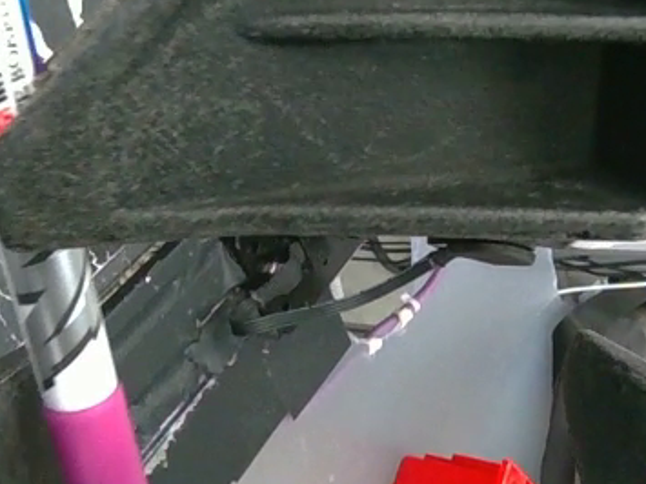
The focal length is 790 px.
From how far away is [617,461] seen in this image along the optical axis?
123mm

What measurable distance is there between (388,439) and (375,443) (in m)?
0.02

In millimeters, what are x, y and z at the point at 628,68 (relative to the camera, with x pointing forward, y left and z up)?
(92, -36, 21)

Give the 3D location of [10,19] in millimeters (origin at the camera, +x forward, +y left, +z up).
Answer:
(87, 34, 24)

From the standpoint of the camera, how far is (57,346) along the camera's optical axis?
100 mm

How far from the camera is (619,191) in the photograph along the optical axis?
3.71 inches

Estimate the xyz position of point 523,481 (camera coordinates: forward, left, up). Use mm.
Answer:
(482, -124, -148)

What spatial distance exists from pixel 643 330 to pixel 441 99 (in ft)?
2.24

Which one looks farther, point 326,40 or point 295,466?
point 295,466

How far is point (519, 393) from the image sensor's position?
0.66 metres

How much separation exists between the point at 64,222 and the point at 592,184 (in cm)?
6.3

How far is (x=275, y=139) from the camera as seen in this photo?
9.1cm

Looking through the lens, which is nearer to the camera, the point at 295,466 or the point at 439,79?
the point at 439,79

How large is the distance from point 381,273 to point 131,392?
0.20 m

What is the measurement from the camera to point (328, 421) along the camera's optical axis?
0.45 meters

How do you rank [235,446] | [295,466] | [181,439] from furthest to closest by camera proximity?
[295,466] > [235,446] > [181,439]

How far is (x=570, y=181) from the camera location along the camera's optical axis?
0.321ft

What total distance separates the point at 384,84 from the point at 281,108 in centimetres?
1.2

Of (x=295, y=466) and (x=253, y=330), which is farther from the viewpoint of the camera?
(x=295, y=466)

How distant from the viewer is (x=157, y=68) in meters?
0.09

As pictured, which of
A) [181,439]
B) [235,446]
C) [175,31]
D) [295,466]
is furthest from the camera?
[295,466]

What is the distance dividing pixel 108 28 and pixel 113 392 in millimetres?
50

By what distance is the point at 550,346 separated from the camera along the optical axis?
71.1 cm
